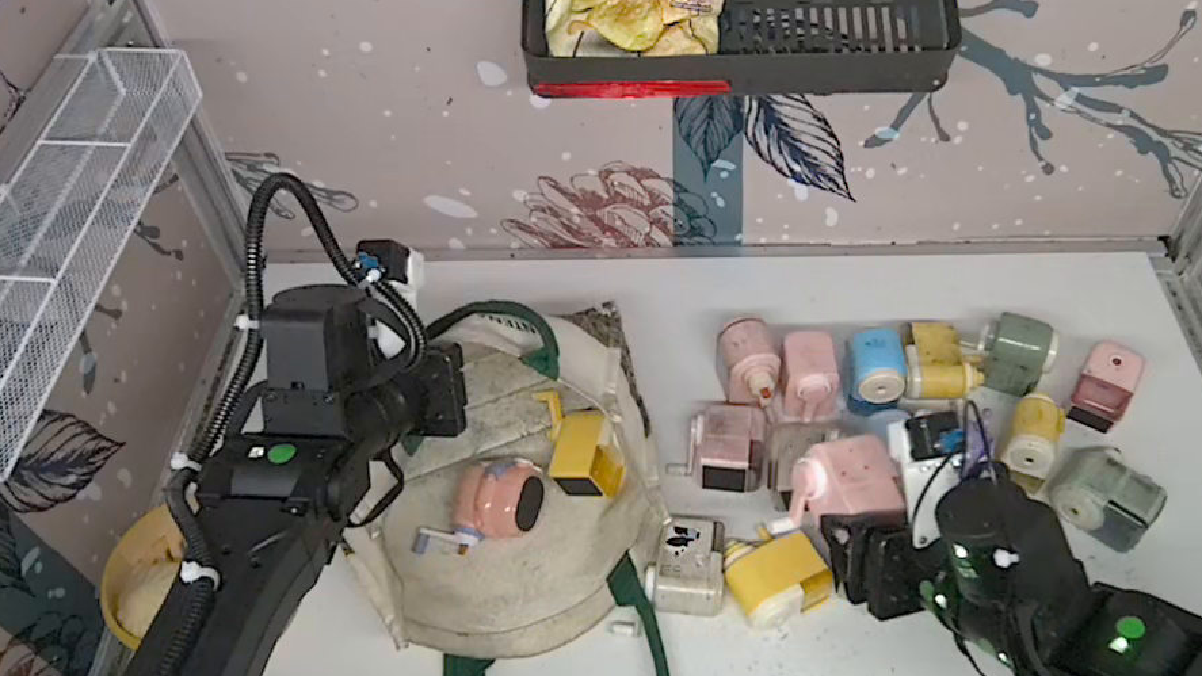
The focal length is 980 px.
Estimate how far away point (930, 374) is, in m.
1.062
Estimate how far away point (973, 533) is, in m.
0.585
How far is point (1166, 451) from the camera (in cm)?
104.9
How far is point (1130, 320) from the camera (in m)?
1.182
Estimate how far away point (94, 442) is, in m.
0.970
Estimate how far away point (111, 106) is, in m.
0.935
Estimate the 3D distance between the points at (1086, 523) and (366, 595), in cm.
68.7
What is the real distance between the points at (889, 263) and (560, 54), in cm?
55.1
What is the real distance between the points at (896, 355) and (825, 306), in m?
0.167
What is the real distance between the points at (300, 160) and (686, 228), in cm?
47.5
